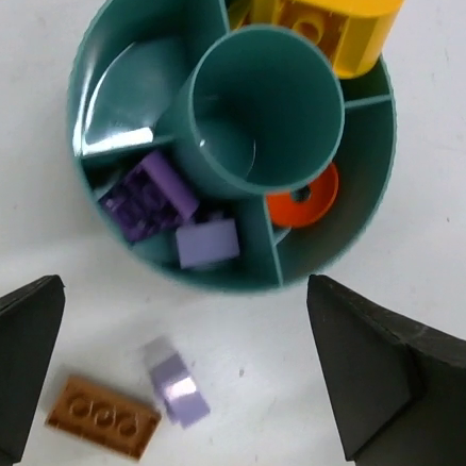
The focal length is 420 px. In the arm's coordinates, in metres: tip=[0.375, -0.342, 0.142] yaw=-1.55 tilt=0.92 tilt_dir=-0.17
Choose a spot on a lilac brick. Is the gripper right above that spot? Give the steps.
Lilac brick: pixel (211, 243)
Where the gripper would land: (170, 278)
Offset right in the picture ~ 0.026 m
Offset up in the picture ~ 0.014 m
Picture right, in the arm's axes = (cos(yaw), sin(yaw)) = (cos(-1.55), sin(-1.55)) = (0.021, -1.000)
Picture up, in the arm's axes = (-sin(yaw), cos(yaw)) = (1.000, 0.021)
Move = offset right * picture right + offset up * picture up = 0.026 * (0.021, -1.000) + 0.014 * (1.000, 0.021) = (0.015, -0.026) m
Goal = tip + move = (0.375, -0.342) + (0.015, -0.026) = (0.390, -0.368) m
Length of the move = sqrt(0.015**2 + (-0.026)**2) = 0.030 m
Lined up (within 0.02 m)? 0.030 >= 0.02, so no
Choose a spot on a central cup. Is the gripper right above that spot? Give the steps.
Central cup: pixel (255, 116)
Where the gripper would land: (170, 278)
Offset right in the picture ~ 0.055 m
Offset up in the picture ~ 0.084 m
Picture right, in the arm's axes = (cos(yaw), sin(yaw)) = (cos(-1.55), sin(-1.55)) = (0.021, -1.000)
Picture up, in the arm's axes = (-sin(yaw), cos(yaw)) = (1.000, 0.021)
Move = offset right * picture right + offset up * picture up = 0.055 * (0.021, -1.000) + 0.084 * (1.000, 0.021) = (0.085, -0.053) m
Goal = tip + move = (0.375, -0.342) + (0.085, -0.053) = (0.460, -0.395) m
Length of the move = sqrt(0.085**2 + (-0.053)**2) = 0.100 m
Lined up (within 0.02 m)? 0.100 >= 0.02, so no
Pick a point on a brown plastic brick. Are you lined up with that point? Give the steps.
Brown plastic brick: pixel (93, 413)
Where the gripper would land: (170, 278)
Offset right in the picture ~ -0.034 m
Offset up in the picture ~ -0.090 m
Picture right, in the arm's axes = (cos(yaw), sin(yaw)) = (cos(-1.55), sin(-1.55)) = (0.021, -1.000)
Picture up, in the arm's axes = (-sin(yaw), cos(yaw)) = (1.000, 0.021)
Move = offset right * picture right + offset up * picture up = -0.034 * (0.021, -1.000) + (-0.090) * (1.000, 0.021) = (-0.091, 0.032) m
Goal = tip + move = (0.375, -0.342) + (-0.091, 0.032) = (0.284, -0.310) m
Length of the move = sqrt((-0.091)**2 + 0.032**2) = 0.096 m
Lined up (within 0.02 m)? 0.096 >= 0.02, so no
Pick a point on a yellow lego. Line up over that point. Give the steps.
Yellow lego: pixel (348, 17)
Where the gripper would land: (170, 278)
Offset right in the picture ~ 0.066 m
Offset up in the picture ~ 0.103 m
Picture right, in the arm's axes = (cos(yaw), sin(yaw)) = (cos(-1.55), sin(-1.55)) = (0.021, -1.000)
Picture up, in the arm's axes = (-sin(yaw), cos(yaw)) = (1.000, 0.021)
Move = offset right * picture right + offset up * picture up = 0.066 * (0.021, -1.000) + 0.103 * (1.000, 0.021) = (0.104, -0.064) m
Goal = tip + move = (0.375, -0.342) + (0.104, -0.064) = (0.479, -0.406) m
Length of the move = sqrt(0.104**2 + (-0.064)**2) = 0.122 m
Lined up already (within 0.02 m)? 0.122 >= 0.02, so no
